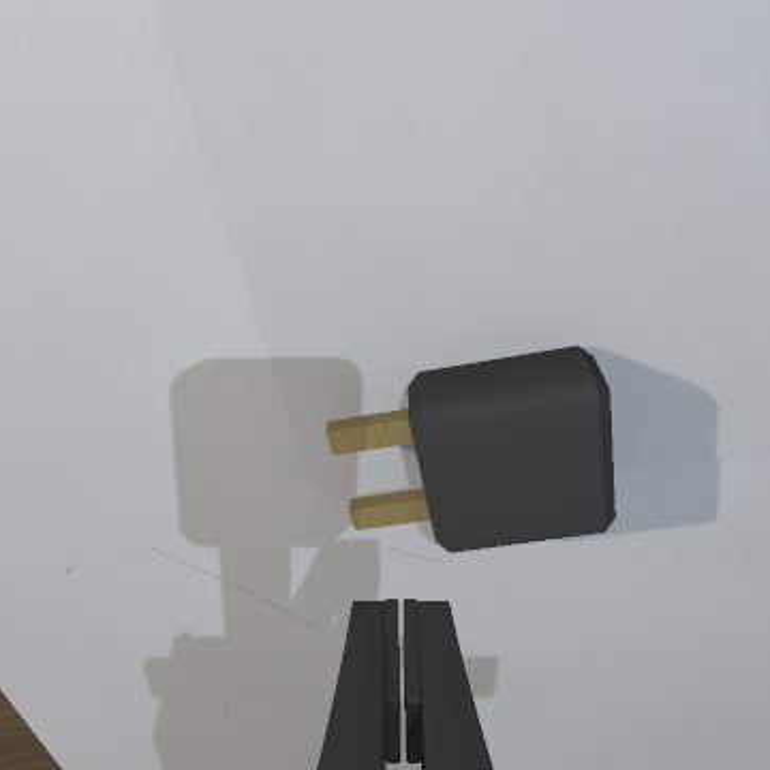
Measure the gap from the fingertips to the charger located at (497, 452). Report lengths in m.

0.049 metres.

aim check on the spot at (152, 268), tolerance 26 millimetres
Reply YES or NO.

NO.

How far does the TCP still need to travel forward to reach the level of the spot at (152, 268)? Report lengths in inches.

2.6 inches.

